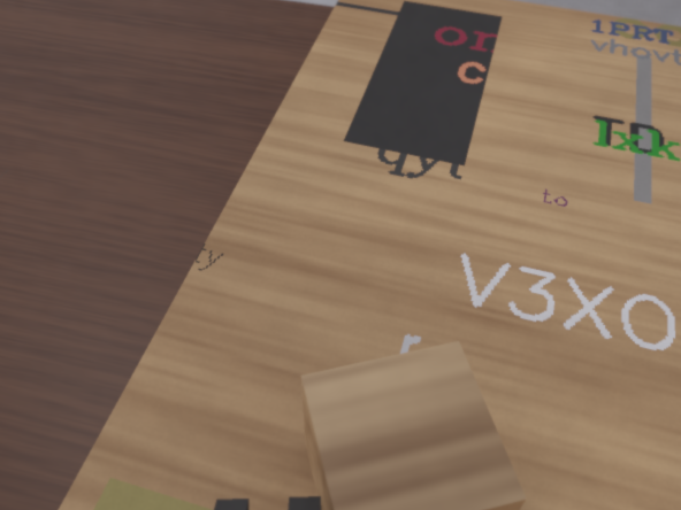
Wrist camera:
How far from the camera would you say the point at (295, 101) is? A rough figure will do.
Looks like 21 centimetres.

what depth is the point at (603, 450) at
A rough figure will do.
The point at (603, 450) sits about 14 centimetres away.

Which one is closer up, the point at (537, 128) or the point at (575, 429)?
It looks like the point at (575, 429) is nearer.

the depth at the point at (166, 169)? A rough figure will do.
19 centimetres, roughly.

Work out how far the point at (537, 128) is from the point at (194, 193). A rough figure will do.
10 centimetres

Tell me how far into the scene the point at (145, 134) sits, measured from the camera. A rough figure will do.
Somewhere near 20 centimetres.

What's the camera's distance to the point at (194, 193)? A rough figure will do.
Roughly 19 centimetres.

